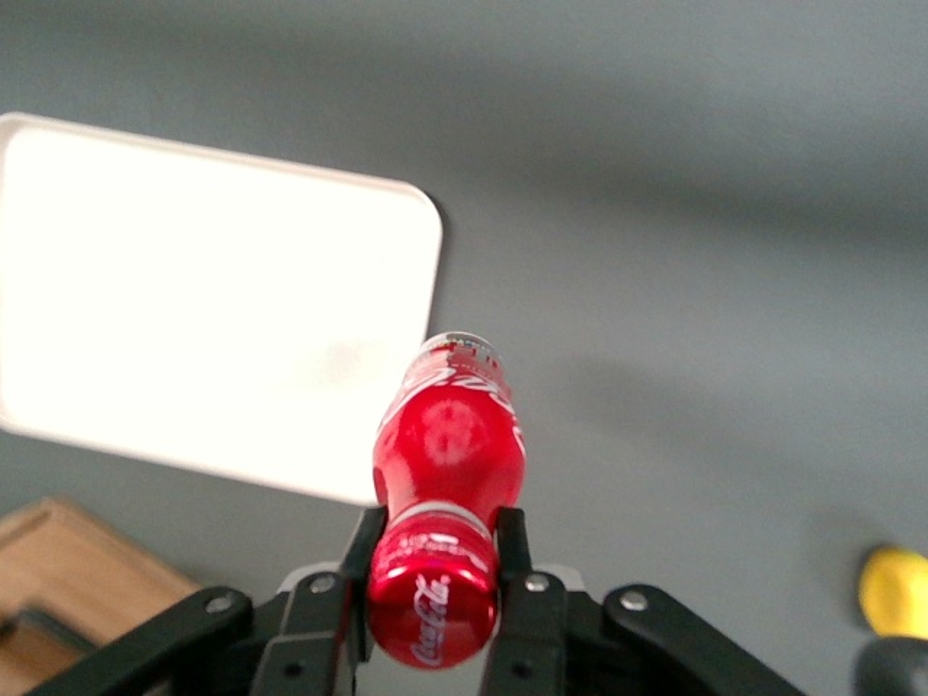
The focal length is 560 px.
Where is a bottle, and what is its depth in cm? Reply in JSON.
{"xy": [450, 450], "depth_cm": 16.0}
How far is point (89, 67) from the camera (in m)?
0.424
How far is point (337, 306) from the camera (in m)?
0.447
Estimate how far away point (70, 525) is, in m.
0.487
